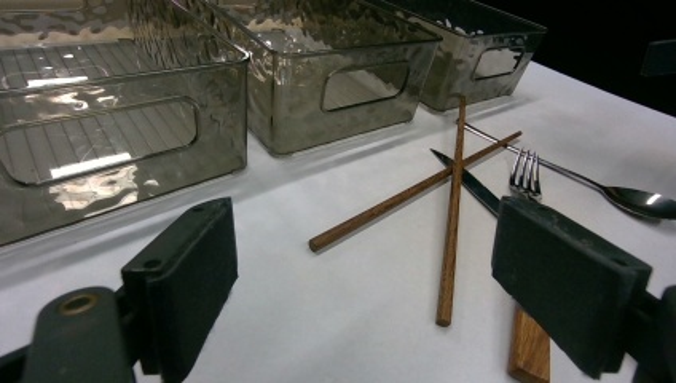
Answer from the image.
> depth from camera for the point at (x=563, y=276)
Answer in a sentence.
The distance between the lens and the point at (x=563, y=276) is 7.0 cm.
> So how far away from us is the point at (x=345, y=278) in this picture? Answer in a sentence.
The point at (x=345, y=278) appears at a camera distance of 17.9 cm.
> Depth of the point at (x=198, y=197) minus depth of the point at (x=375, y=305)? Answer in a sentence.
Subtracting the depth of the point at (x=375, y=305) from that of the point at (x=198, y=197) gives 3.9 cm.
> Depth to the point at (x=19, y=40), please. Answer in a sentence.
In camera coordinates, the point at (x=19, y=40) has a depth of 31.3 cm.
> Please tell me the depth of the point at (x=664, y=243) as seen from the camera. Answer in a sentence.
Looking through the camera, the point at (x=664, y=243) is about 24.3 cm away.
> How far does the point at (x=485, y=297) lie from the point of view of this shot? Answer in a sentence.
The distance between the lens and the point at (x=485, y=297) is 18.3 cm.
